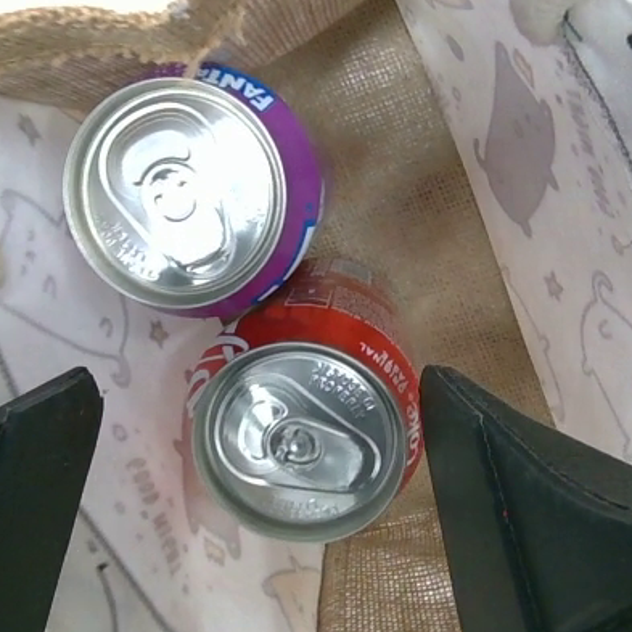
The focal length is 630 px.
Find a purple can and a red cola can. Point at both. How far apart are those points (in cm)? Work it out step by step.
Purple can: at (195, 184), depth ≈ 14.5 cm
Red cola can: at (303, 428), depth ≈ 15.2 cm
Gap in the image plane ≈ 6.3 cm
Depth gap = 15.2 - 14.5 = 0.7 cm
Total distance = √(gap in the image plane² + depth gap²) = √(6.3² + 0.7²) = 6.3 cm
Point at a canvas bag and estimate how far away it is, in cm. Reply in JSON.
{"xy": [356, 562], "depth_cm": 24.5}
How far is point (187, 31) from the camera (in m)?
0.11
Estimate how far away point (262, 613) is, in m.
0.19
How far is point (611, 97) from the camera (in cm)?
12.1
